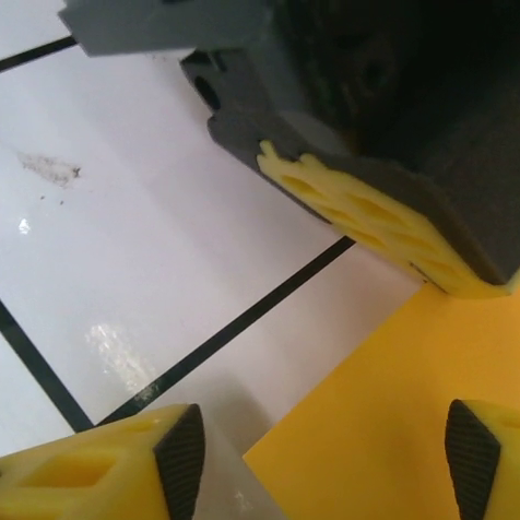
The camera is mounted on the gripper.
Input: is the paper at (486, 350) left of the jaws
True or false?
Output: false
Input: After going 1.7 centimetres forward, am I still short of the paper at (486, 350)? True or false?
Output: true
